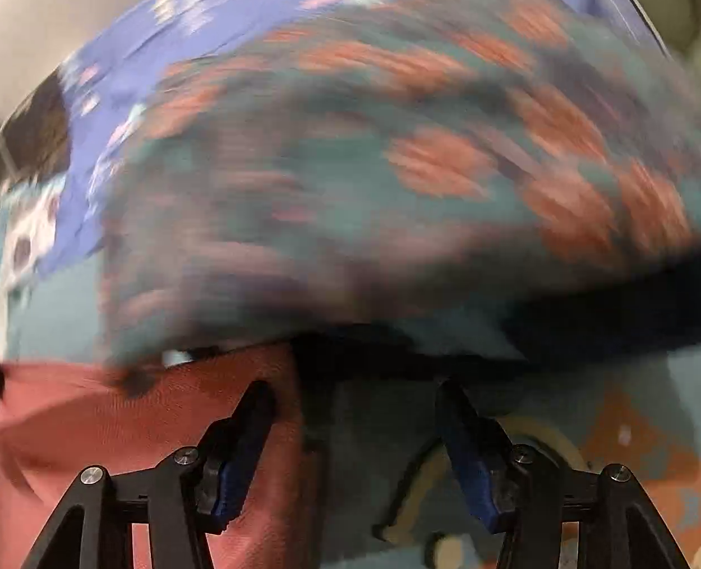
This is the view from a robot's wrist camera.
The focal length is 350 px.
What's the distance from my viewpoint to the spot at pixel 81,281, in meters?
0.277 m

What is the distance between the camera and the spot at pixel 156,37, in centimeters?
58.7 cm

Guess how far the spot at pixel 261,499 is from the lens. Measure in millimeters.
104 mm

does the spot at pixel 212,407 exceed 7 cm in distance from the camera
Yep

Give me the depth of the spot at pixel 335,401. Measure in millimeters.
123 mm

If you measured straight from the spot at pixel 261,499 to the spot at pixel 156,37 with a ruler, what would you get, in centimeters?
95.2 cm

